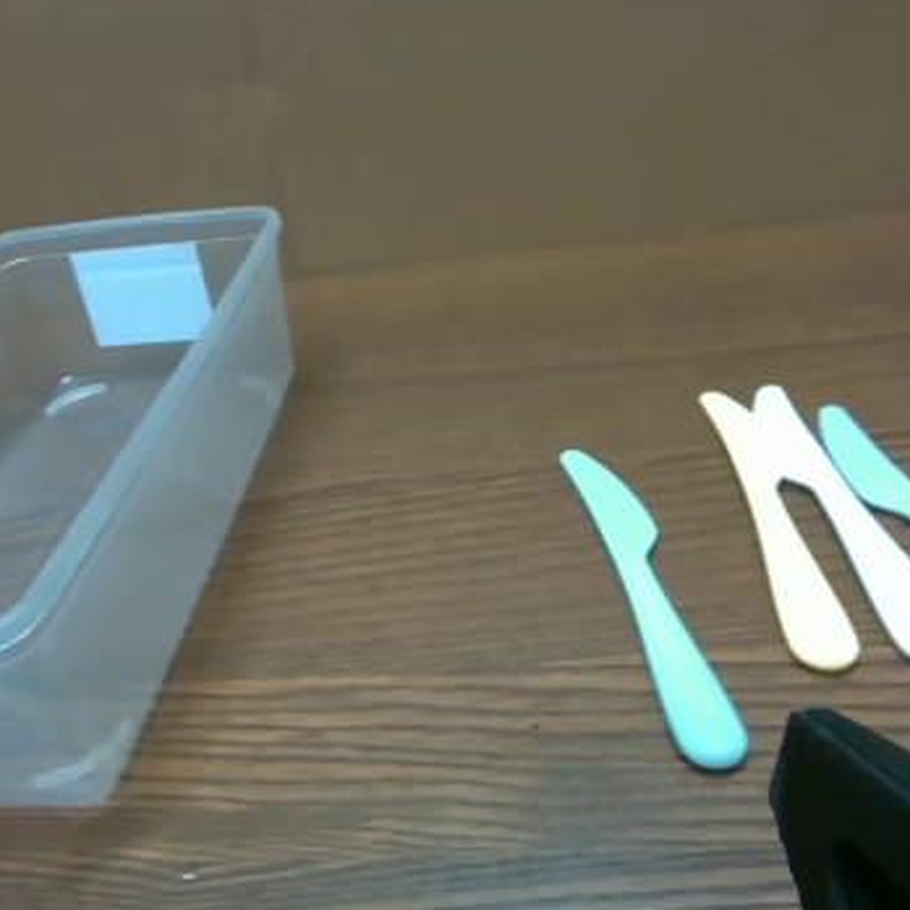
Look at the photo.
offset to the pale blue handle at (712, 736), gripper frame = Right: 11.0 cm, down: 12.7 cm, forward: 13.4 cm
